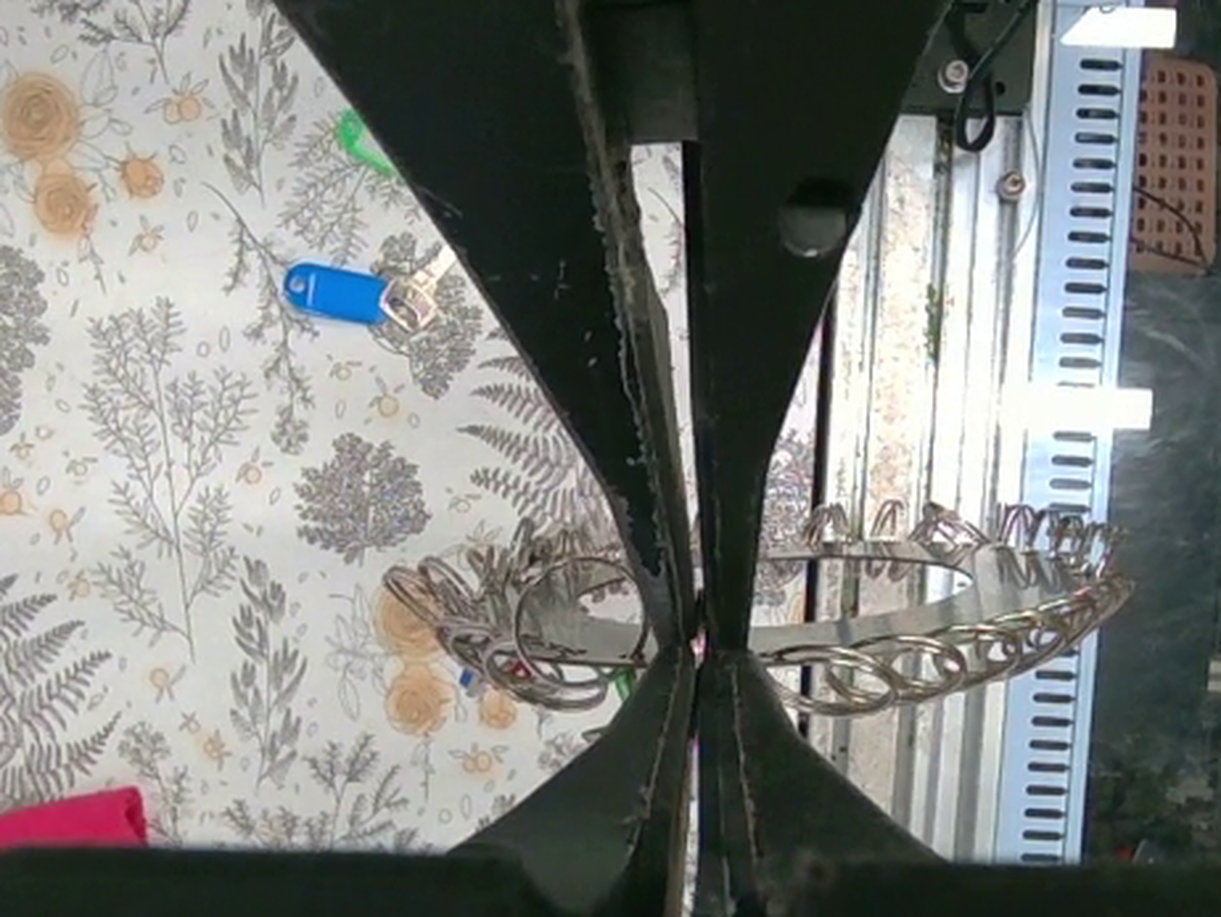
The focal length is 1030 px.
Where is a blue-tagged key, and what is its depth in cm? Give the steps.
Pixel: (321, 289)
Endpoints: (282, 282), (383, 302)
Span in the image = √((383 - 282)² + (302 - 282)²) = 103 px
True span ≈ 4.6 cm
Distance from the camera = focal length × true span / span in the image = 1030 × 4.6 / 103 = 46.0 cm
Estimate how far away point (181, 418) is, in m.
0.48
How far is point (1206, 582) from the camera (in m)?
0.47
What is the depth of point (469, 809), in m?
0.48
